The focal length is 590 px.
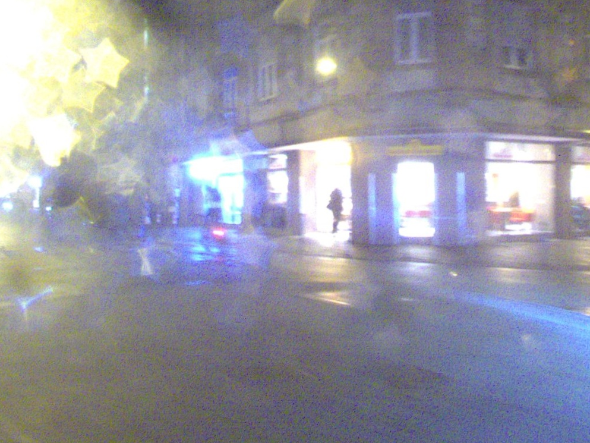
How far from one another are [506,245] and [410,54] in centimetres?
595

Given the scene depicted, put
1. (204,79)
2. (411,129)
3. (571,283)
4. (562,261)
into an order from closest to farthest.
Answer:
(571,283), (562,261), (411,129), (204,79)

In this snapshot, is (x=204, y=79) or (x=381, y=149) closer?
(x=381, y=149)

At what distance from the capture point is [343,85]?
18197mm

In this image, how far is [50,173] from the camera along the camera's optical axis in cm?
7219

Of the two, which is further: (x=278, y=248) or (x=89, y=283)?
(x=278, y=248)

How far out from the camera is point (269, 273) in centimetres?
1169

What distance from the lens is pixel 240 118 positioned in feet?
80.5

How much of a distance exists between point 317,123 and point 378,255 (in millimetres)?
6100

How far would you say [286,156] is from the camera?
20.8 m

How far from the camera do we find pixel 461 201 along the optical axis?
647 inches

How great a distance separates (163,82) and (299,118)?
569 inches

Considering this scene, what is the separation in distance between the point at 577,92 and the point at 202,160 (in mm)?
14581

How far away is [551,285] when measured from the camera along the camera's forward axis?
9715 mm

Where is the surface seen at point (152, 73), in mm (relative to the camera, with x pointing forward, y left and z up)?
(35236, 8615, 8691)

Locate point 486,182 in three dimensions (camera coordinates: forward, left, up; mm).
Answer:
(16795, -5384, 1077)

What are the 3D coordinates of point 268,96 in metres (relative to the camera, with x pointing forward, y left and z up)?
(23.25, 1.07, 4.83)

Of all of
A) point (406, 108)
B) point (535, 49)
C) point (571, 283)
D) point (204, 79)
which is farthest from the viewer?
point (204, 79)

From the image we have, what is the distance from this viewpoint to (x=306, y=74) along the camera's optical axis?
20.3 meters

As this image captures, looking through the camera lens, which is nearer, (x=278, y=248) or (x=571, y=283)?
(x=571, y=283)

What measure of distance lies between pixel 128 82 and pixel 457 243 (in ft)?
101

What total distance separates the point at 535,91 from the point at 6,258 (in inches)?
658

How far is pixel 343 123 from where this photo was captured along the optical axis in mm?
18423
